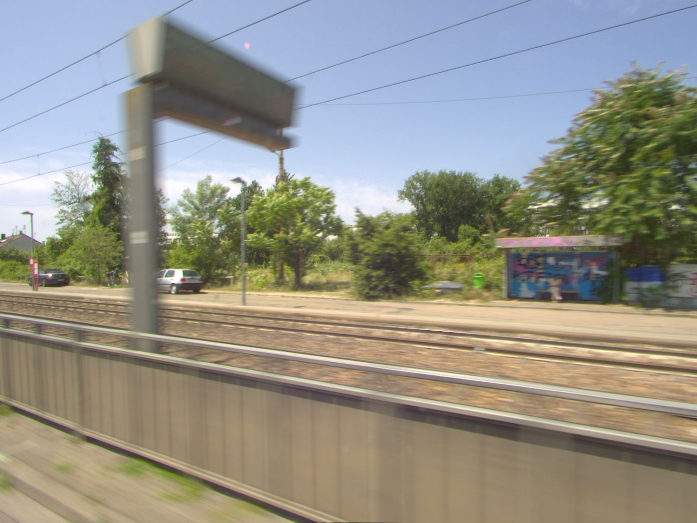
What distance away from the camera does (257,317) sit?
1305 cm

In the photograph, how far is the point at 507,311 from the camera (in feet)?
49.2

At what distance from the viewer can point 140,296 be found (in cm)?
321

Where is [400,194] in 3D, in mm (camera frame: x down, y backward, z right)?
(-10405, -69430, 8496)

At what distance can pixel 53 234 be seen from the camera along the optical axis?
53662 mm

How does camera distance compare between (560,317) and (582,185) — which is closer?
(560,317)

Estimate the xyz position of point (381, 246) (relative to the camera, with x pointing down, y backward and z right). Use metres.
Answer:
(-0.64, -18.88, 1.47)

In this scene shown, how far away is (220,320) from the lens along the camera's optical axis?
11743 mm

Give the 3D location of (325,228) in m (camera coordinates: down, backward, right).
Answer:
(-1.97, -26.78, -1.43)

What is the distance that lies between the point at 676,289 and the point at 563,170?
217 inches

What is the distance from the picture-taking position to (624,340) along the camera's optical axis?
27.5 ft

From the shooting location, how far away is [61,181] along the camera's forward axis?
57.5 metres

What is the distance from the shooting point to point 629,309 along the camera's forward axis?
14785 millimetres

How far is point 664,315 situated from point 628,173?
5018 mm

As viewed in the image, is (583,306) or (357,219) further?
(357,219)

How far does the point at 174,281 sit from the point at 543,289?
764 inches

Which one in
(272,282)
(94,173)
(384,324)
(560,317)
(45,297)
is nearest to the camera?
(384,324)

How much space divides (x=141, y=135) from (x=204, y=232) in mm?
25141

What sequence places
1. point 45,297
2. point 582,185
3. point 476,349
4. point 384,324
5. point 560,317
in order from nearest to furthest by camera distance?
point 476,349, point 384,324, point 560,317, point 582,185, point 45,297

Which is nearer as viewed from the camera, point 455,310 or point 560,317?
point 560,317

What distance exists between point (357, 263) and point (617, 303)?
34.9 ft

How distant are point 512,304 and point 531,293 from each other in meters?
1.68

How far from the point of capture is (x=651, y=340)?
27.1ft
